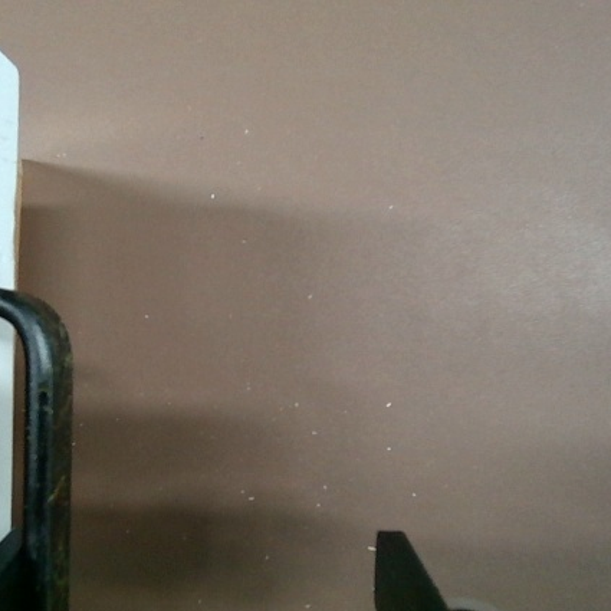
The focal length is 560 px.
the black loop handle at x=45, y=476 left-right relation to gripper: Left
